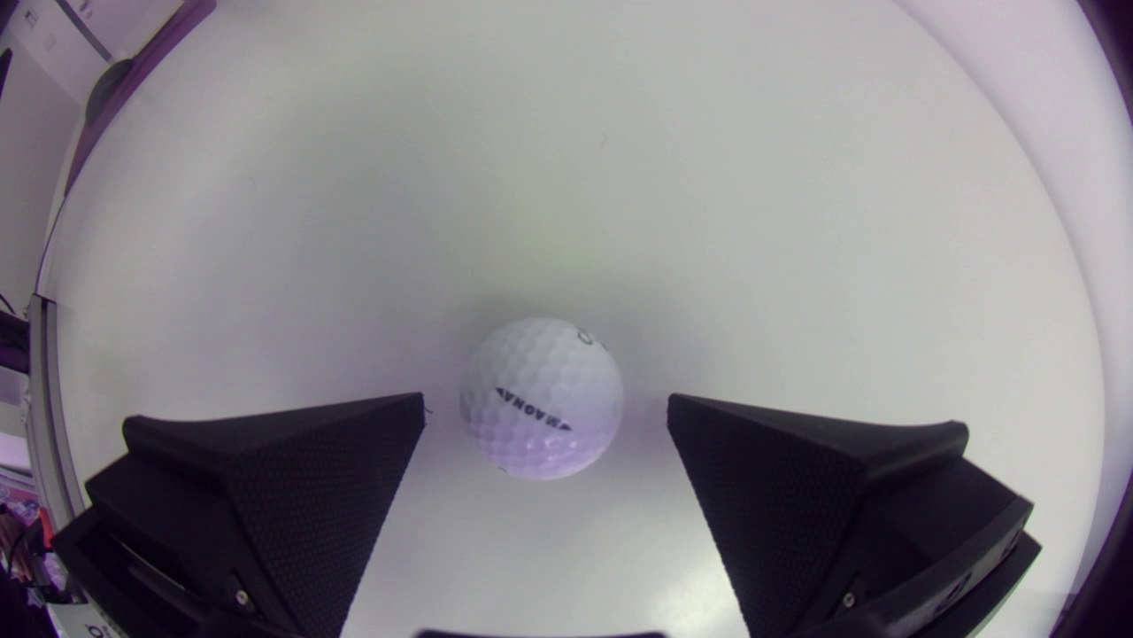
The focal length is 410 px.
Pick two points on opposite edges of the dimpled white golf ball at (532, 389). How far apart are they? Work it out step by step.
Actual span ≈ 4.3 cm
Edge pixels: (484, 341), (599, 456)
Apparent span = √((599 - 484)² + (456 - 341)²) = 163 px
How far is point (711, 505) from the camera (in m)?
0.08
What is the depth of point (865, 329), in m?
0.13
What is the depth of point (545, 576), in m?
0.11
